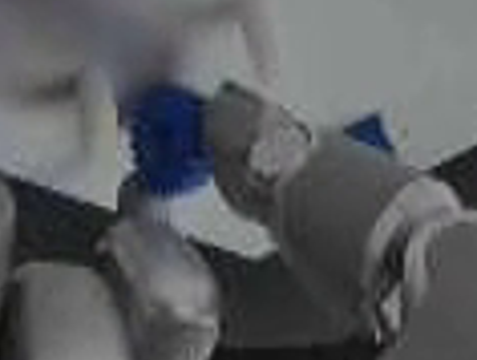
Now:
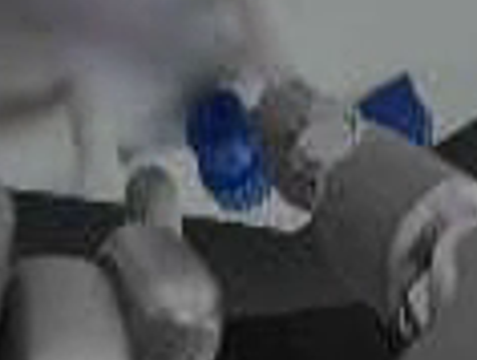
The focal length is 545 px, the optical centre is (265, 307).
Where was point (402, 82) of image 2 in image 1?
[373, 121]
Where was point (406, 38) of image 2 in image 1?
[382, 74]
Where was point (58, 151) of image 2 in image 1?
[65, 144]
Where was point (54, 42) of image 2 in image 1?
[74, 36]
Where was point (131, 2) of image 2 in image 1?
[148, 10]
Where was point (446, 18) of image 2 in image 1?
[418, 65]
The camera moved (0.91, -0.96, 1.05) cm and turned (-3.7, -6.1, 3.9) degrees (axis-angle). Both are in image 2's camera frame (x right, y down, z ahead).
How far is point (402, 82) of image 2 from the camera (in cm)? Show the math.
Same point in image 1: (373, 121)
Lens distortion: too large to triangulate
Estimated depth ≈ 16.7 cm
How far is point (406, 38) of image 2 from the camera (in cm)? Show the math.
Same point in image 1: (382, 74)
Lens distortion: too large to triangulate
Estimated depth ≈ 14.9 cm
